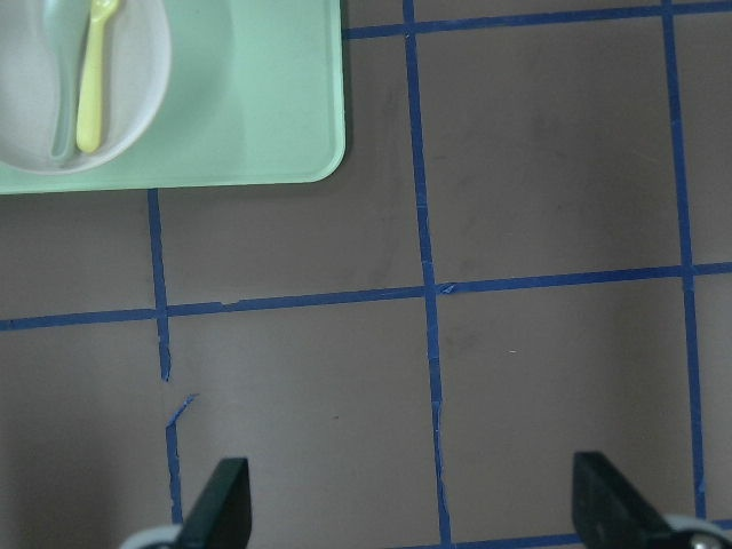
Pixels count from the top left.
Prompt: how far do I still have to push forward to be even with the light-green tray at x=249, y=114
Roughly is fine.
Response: Ignoring sideways offset, the light-green tray is ahead of the fingertips along the approach axis by 34 centimeters.

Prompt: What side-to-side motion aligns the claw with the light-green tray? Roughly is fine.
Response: The lateral shift required before the jaws line up with the light-green tray is 12 centimeters to the left.

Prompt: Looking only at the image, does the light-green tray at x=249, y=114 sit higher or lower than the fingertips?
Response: The light-green tray at x=249, y=114 is higher in the image.

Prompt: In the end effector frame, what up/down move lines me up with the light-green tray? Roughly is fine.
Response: The up/down offset of the light-green tray from the tool axis, in the gripper frame, is 17 centimeters up.

